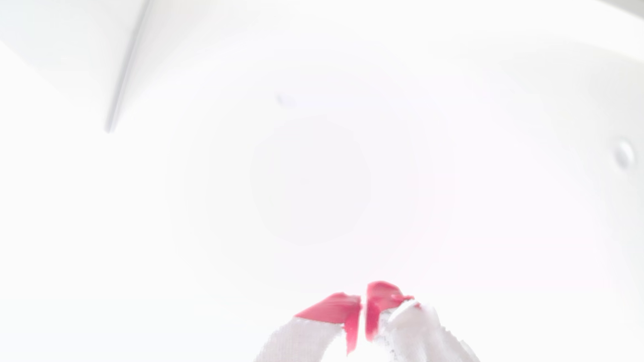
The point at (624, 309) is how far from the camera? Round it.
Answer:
Approximately 8 in
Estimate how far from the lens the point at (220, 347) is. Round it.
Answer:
Approximately 8 in
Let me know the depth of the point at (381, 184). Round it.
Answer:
Approximately 8 in
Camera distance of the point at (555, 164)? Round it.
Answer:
Approximately 8 in
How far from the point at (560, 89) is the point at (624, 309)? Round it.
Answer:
Approximately 4 in
